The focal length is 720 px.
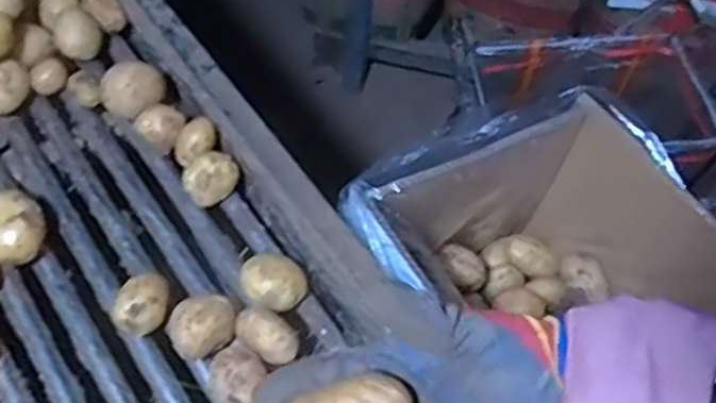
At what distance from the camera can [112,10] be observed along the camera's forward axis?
700 mm

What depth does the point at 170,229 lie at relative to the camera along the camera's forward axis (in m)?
0.61

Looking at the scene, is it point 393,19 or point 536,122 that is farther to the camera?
point 393,19

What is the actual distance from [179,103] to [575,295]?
440 mm

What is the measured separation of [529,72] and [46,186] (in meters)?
0.57

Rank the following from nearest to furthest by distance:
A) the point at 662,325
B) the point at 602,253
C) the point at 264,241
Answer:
the point at 662,325 → the point at 264,241 → the point at 602,253

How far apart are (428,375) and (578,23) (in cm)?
133.3

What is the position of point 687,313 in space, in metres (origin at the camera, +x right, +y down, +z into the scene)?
(0.169, 0.057, 0.370)

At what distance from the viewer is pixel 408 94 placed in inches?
70.63

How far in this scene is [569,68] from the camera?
896 mm

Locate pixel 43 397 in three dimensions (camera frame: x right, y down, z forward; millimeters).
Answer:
(-233, 145, 529)

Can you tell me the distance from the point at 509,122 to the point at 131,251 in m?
0.35

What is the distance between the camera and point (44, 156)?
648mm

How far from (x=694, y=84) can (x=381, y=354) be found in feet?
2.06

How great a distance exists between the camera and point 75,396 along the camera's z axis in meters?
0.53

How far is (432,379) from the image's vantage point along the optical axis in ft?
1.26

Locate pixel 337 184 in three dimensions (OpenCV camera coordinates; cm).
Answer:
(-5.5, -4.6, 194.9)

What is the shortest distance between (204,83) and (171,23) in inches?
3.05

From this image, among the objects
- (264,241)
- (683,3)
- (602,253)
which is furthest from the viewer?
(683,3)

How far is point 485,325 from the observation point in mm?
371

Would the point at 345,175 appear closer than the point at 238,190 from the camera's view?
No

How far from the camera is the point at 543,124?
0.66 m

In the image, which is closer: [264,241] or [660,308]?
[660,308]
